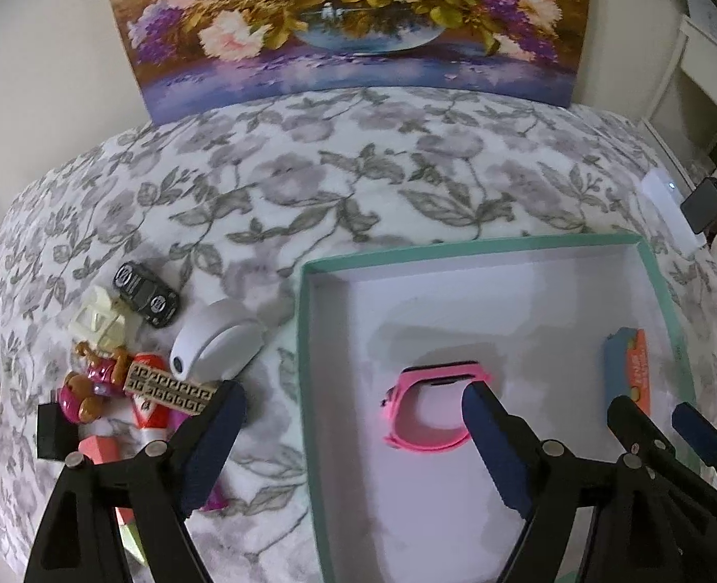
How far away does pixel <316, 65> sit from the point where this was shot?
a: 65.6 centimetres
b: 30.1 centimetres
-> b
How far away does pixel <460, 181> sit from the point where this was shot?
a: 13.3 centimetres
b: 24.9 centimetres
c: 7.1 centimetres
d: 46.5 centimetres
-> b
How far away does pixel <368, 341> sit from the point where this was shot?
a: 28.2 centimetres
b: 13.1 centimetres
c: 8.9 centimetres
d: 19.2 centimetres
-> d
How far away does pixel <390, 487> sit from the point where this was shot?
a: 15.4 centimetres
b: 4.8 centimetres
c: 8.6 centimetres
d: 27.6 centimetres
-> a
